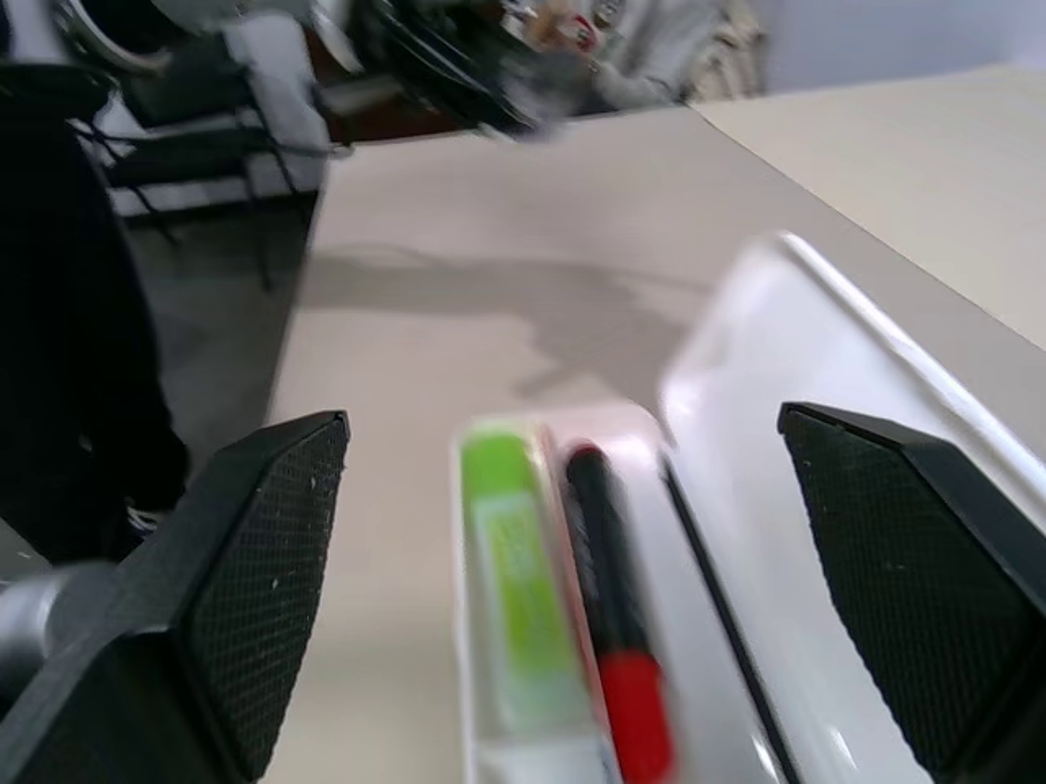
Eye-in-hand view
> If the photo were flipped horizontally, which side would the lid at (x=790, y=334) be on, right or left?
left
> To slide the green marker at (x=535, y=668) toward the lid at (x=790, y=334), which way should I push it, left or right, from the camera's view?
right
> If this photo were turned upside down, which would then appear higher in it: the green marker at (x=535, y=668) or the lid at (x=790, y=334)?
the green marker
